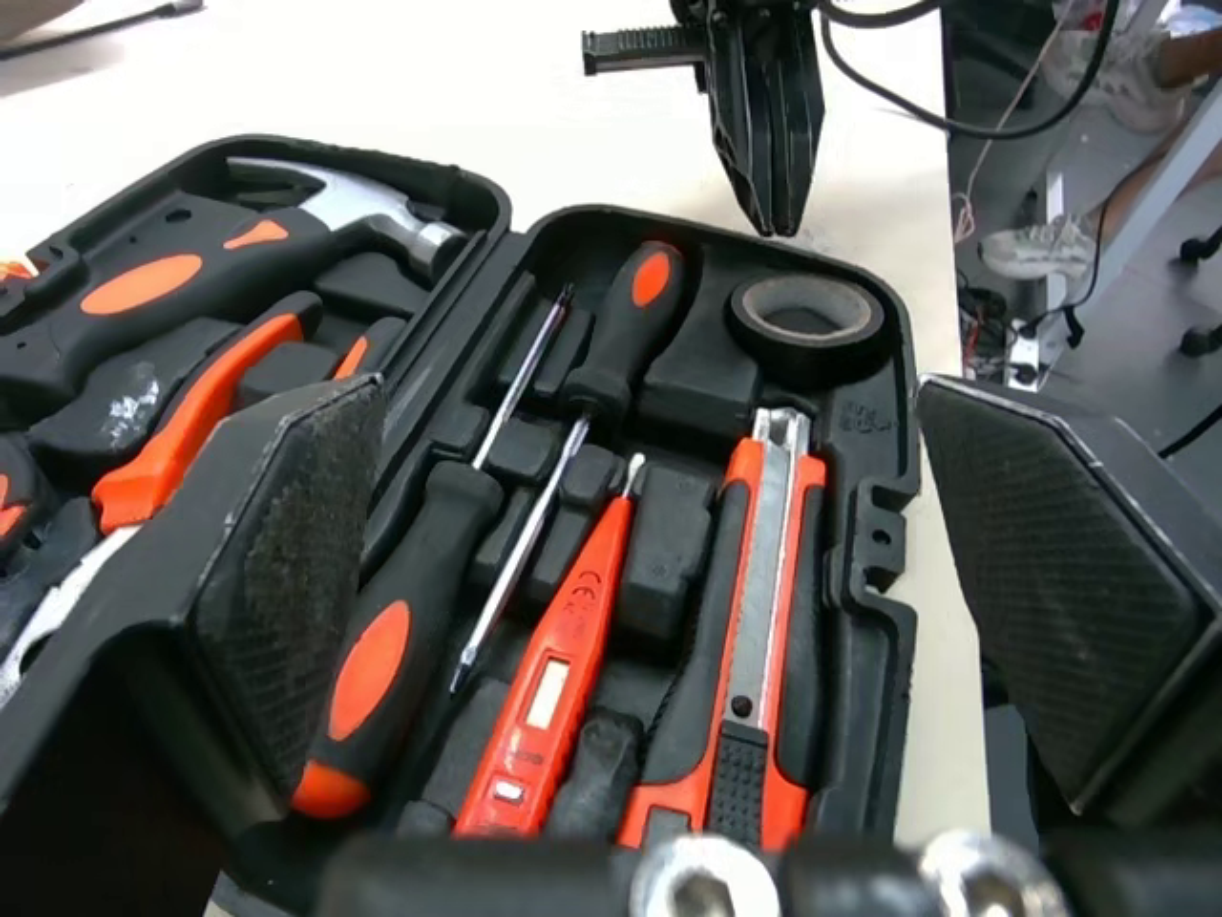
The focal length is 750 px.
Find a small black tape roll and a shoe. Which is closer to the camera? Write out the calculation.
Small black tape roll: at (812, 329), depth ~ 26.3 cm
Shoe: at (1058, 247), depth ~ 121.8 cm
Compare the depths: 26.3 < 121.8
Closer: small black tape roll
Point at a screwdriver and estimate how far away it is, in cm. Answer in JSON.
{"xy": [638, 314], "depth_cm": 25.0}
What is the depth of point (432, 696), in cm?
17.8
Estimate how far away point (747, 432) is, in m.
0.233
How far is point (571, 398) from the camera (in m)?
0.228
